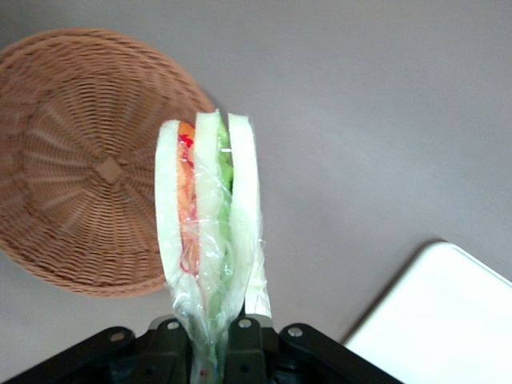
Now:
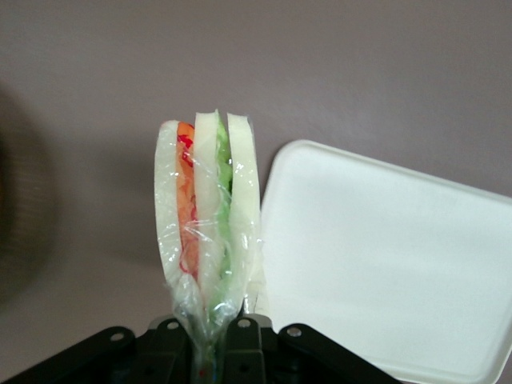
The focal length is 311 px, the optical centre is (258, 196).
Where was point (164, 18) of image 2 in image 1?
[390, 117]
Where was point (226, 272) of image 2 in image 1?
moved
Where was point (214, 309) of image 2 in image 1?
moved
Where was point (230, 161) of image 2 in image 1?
moved
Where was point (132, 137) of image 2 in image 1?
[325, 199]
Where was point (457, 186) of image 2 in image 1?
out of view
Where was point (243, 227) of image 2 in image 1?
moved
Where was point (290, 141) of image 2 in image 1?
[442, 239]
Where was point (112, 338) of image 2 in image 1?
on the gripper
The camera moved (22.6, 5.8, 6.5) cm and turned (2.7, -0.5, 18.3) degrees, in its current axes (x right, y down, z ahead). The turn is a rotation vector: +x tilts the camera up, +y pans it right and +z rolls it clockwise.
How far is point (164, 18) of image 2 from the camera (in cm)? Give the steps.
Match in image 1: (390, 117)
Lens distortion: small
With the camera's turn undone = (390, 117) rotated by (-2.7, 0.5, -18.3) degrees = (362, 95)
Parallax in x = 362 - 164 = 198 px
Pixels from centre = 362 - 258 = 104 px
Depth = (focal length * move right - pixels from centre * move ahead) / parallax = (311 * 22.6 - 104 * 6.5) / 198 = (7028.6 - 676) / 198 = 6352.6 / 198 = 32.1 cm
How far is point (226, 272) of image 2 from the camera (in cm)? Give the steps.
Match in image 1: it moved, so can't triangulate
Depth by eye ≈ 12.6 cm
